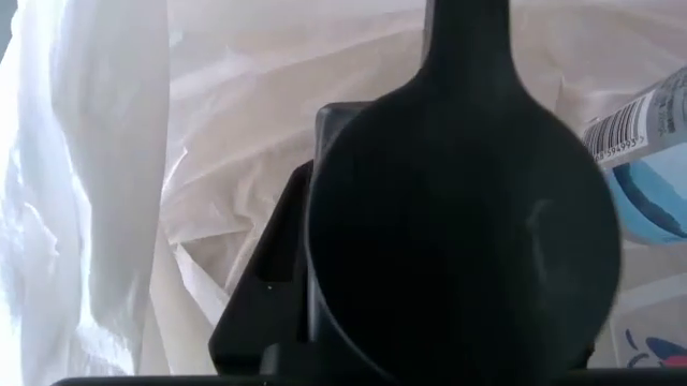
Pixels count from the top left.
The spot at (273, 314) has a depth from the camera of 73 millimetres.
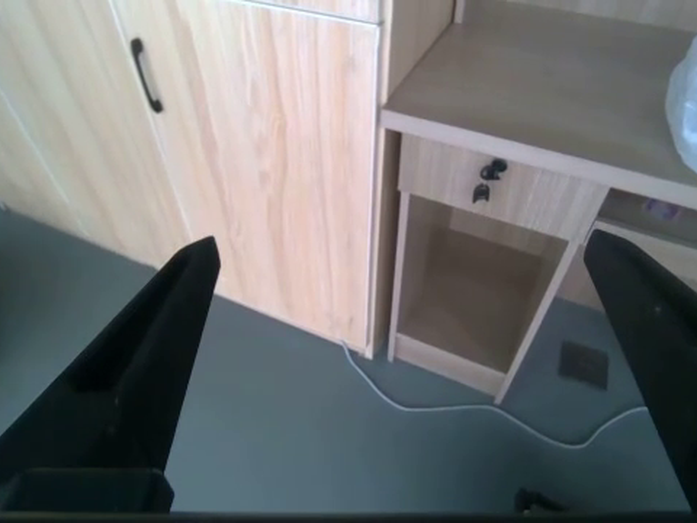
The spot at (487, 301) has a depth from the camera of 1082 millimetres.
